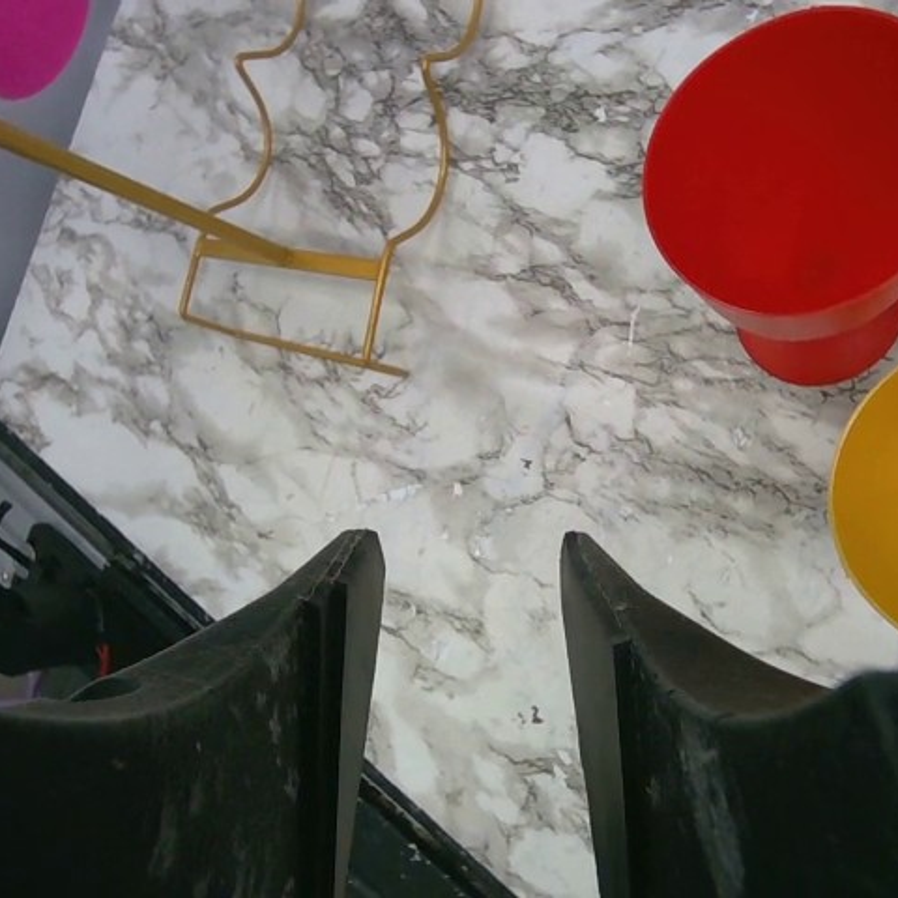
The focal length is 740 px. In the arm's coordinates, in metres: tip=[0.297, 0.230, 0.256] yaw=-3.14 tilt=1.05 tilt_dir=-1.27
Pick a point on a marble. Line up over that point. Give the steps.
Marble: pixel (575, 397)
Where the gripper would land: (710, 541)
Offset right in the image ≈ -0.068 m
Offset up in the image ≈ 0.078 m
Image right, in the arm's axes = (cos(yaw), sin(yaw)) = (cos(-3.14), sin(-3.14)) = (-1.000, -0.002)
Image up, in the arm's axes = (-sin(yaw), cos(yaw)) = (0.002, -1.000)
Move = offset right × image right + offset up × image up = -0.068 × (-1.000, -0.002) + 0.078 × (0.002, -1.000) = (0.068, -0.078) m
Goal = tip + move = (0.297, 0.230) + (0.068, -0.078) = (0.365, 0.152) m
Distance to move = √(0.068² + (-0.078)²) = 0.103 m
Lined up already (within 0.02 m)? 0.103 ≥ 0.02, so no
